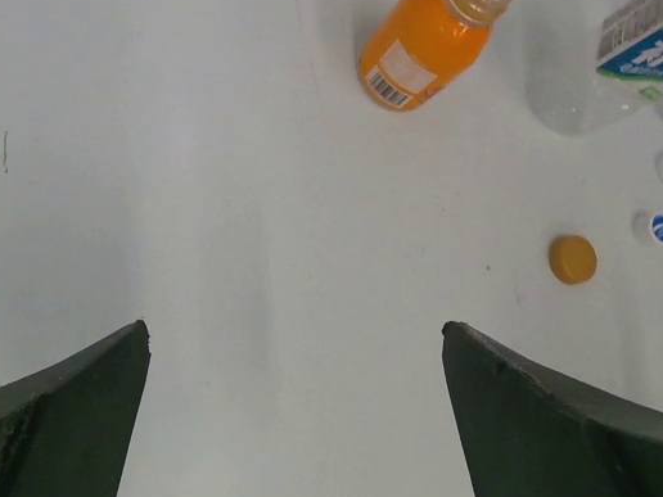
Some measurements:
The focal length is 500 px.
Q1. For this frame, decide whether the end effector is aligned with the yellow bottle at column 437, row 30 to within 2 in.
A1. no

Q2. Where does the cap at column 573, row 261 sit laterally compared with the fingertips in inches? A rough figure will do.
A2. 9 in to the right

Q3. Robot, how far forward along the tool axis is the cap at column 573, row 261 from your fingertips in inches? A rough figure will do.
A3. 7 in

